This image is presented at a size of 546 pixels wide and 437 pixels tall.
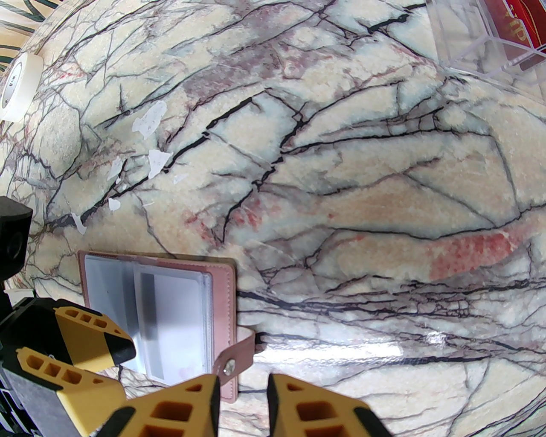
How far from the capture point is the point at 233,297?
0.562 ft

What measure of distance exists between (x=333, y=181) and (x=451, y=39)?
13.4 centimetres

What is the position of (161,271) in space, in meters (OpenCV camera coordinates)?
(-0.057, 0.034, 0.184)

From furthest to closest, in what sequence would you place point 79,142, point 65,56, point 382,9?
point 65,56
point 79,142
point 382,9

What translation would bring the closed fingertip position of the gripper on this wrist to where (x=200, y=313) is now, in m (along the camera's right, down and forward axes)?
(-0.031, 0.009, 0.083)

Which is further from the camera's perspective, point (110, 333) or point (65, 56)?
point (65, 56)

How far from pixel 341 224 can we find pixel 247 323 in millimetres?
83

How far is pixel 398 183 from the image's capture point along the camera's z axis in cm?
13.7

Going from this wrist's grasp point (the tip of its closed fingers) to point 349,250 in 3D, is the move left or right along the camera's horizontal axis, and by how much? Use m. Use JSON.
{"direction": "right", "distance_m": 0.053}

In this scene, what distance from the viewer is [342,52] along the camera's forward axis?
0.145 m

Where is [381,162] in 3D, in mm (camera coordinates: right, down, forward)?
(73, -32, 140)

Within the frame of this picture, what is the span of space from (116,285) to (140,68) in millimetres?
181

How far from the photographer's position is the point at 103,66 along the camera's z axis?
23.0 centimetres

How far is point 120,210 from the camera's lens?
0.214 meters

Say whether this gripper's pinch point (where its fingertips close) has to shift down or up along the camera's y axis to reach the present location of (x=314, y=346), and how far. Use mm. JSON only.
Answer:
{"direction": "down", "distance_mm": 26}

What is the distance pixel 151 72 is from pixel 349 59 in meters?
0.154

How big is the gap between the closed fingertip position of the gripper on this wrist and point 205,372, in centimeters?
10.4

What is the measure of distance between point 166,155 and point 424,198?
168 millimetres

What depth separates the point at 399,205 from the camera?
137mm

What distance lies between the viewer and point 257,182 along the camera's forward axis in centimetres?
16.9

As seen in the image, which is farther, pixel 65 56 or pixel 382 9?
pixel 65 56

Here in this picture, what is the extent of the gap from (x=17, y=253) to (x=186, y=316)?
0.119 meters

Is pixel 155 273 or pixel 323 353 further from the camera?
pixel 155 273

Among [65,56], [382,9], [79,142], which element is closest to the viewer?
[382,9]

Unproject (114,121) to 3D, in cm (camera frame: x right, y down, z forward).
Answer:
(-11.5, -8.6, 21.8)

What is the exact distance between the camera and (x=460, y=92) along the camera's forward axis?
117mm

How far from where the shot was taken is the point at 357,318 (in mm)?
146
